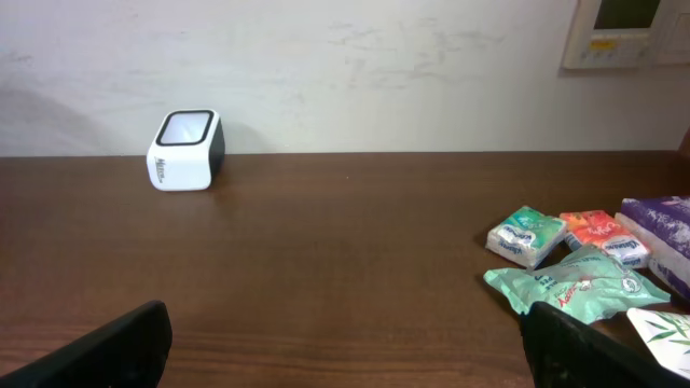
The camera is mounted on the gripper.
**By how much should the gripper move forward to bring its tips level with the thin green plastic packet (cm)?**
16.2

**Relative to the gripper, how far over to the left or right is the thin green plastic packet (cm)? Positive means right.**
20.6

